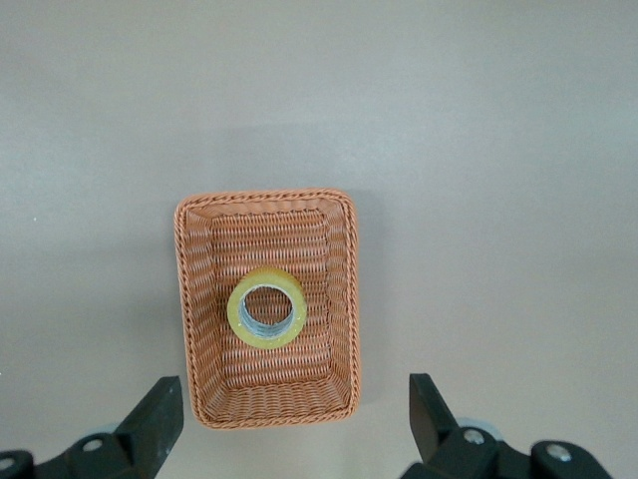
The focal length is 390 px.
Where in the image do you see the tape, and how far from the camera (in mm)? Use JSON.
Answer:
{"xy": [266, 308], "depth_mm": 589}

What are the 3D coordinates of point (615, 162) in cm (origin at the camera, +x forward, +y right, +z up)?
(58.6, 45.1, 12.1)

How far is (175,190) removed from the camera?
558 mm

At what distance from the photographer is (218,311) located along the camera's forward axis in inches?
23.07

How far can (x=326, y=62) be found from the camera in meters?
0.544

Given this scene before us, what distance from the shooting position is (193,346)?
21.16 inches

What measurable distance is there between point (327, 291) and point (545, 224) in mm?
355

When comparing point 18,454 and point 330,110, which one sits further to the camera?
point 330,110

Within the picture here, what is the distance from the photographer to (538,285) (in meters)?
0.610

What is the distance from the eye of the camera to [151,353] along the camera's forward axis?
589 millimetres

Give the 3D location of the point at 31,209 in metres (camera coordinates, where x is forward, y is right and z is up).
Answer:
(0.549, -0.417, 0.046)

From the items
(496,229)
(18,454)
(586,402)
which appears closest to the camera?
(18,454)

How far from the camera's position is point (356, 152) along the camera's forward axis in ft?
1.856

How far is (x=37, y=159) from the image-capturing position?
54.0 centimetres

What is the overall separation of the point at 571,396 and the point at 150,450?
28.78 inches

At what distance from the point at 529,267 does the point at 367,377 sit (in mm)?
310

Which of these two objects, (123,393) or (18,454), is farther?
(123,393)

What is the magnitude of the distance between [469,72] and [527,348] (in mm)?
443
